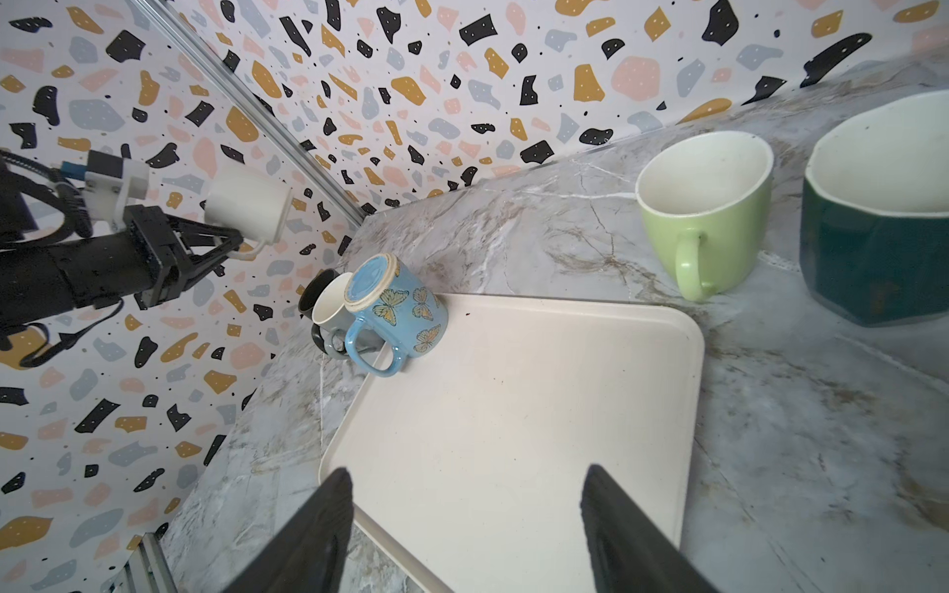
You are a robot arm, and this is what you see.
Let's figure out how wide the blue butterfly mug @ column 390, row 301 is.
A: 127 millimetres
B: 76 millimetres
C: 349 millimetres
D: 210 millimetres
A
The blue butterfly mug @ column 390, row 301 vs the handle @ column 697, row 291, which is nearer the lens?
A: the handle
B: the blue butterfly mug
A
